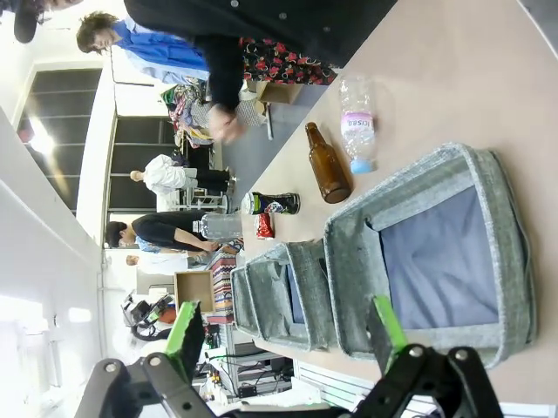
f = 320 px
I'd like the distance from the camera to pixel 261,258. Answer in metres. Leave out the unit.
0.723
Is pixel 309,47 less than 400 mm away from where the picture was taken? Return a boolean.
False
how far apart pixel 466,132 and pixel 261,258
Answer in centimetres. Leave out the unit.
51.9
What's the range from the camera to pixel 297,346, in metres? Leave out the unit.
0.618
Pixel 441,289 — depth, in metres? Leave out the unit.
0.363
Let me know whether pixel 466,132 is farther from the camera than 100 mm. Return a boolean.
True
